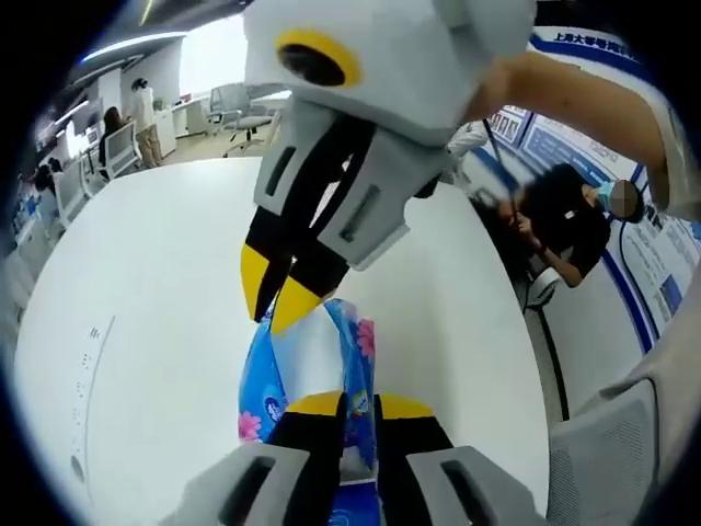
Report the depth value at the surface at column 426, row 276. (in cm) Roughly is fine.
29 cm
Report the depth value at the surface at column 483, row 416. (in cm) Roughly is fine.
19 cm
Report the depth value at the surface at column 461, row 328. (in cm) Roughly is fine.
25 cm
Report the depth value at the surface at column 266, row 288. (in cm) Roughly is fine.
12 cm
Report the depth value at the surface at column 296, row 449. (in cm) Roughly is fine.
6 cm
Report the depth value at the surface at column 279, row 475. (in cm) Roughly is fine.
4 cm
